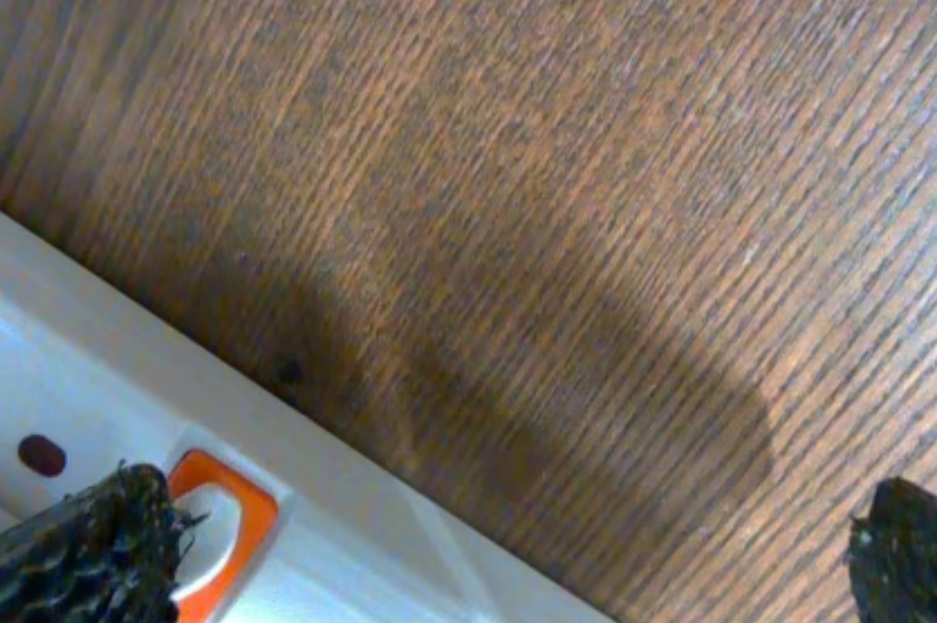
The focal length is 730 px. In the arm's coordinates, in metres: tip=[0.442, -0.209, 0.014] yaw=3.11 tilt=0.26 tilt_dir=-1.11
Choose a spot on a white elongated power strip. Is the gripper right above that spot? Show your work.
White elongated power strip: pixel (19, 355)
Where the gripper would land: (537, 441)
Error right in the image ≈ -0.069 m
Error up in the image ≈ 0.018 m
Image right, in the arm's axes = (cos(yaw), sin(yaw)) = (cos(3.11), sin(3.11)) = (-1.000, 0.032)
Image up, in the arm's axes = (-sin(yaw), cos(yaw)) = (-0.032, -1.000)
Move = error right · image right + error up · image up = -0.069 · (-1.000, 0.032) + 0.018 · (-0.032, -1.000) = (0.068, -0.020) m
Target = tip + move = (0.442, -0.209) + (0.068, -0.020) = (0.510, -0.229) m
Length of the move = √(0.068² + (-0.020)²) = 0.071 m
Lined up (within 0.02 m)? 0.071 ≥ 0.02, so no
